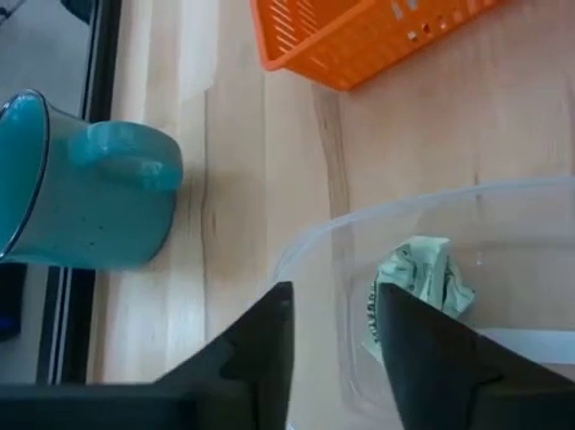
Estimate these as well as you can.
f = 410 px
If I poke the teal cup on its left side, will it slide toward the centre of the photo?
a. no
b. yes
b

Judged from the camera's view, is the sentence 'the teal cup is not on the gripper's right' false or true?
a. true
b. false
a

